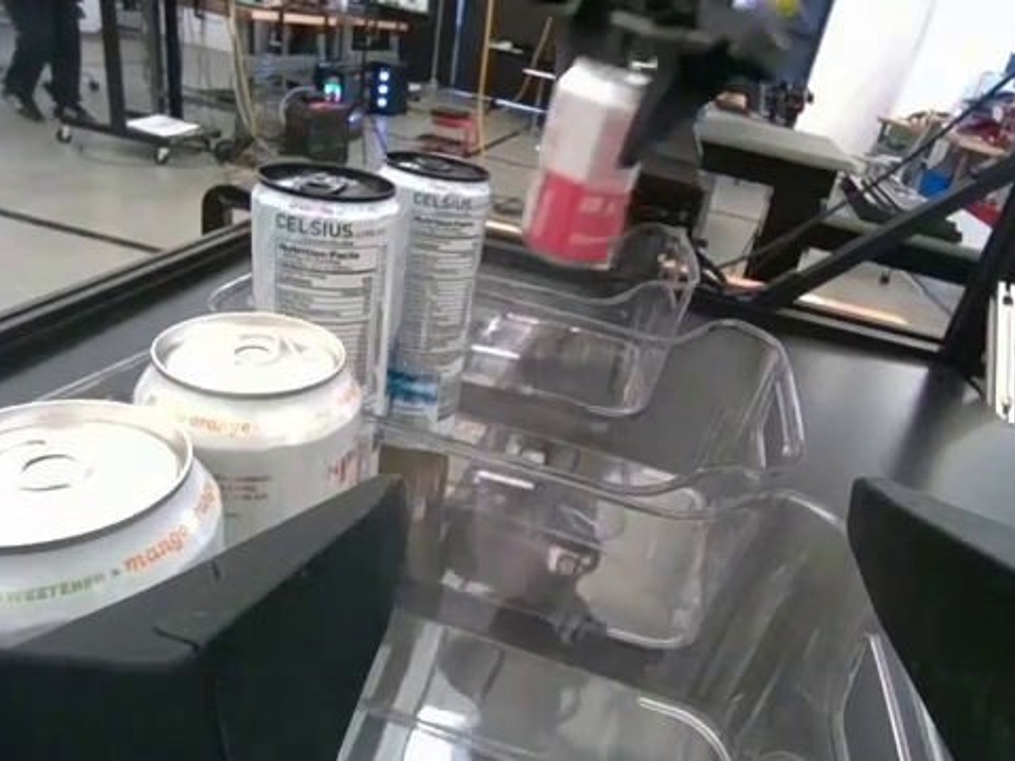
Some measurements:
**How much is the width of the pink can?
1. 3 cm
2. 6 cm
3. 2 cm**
2.

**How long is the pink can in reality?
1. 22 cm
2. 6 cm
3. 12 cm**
3.

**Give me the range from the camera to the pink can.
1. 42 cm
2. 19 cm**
1.

